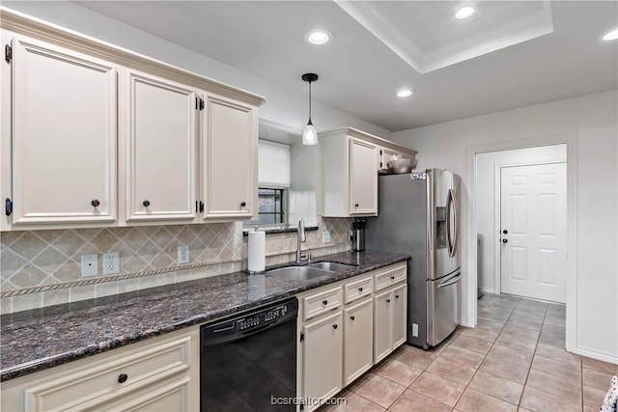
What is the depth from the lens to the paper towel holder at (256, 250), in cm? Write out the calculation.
Opposite edges: (256, 227), (256, 273)
True span parallel to the image plane ≈ 35.4 cm
Span in the image = 273 - 227 = 46 px
Focal length ≈ 300 px
Distance from the camera = focal length · true span / span in the image = 300 · 35.4 / 46 = 230.9 cm
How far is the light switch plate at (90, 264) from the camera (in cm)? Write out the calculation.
Opposite edges: (89, 254), (89, 276)
True span parallel to the image plane ≈ 12.1 cm
Span in the image = 276 - 254 = 22 px
Distance from the camera = focal length · true span / span in the image = 300 · 12.1 / 22 = 165.0 cm
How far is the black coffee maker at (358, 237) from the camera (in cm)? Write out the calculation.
Opposite edges: (358, 217), (356, 252)
True span parallel to the image plane ≈ 40.1 cm
Span in the image = √((358 - 356)² + (252 - 217)²) = 35 px
Distance from the camera = focal length · true span / span in the image = 300 · 40.1 / 35 = 343.7 cm
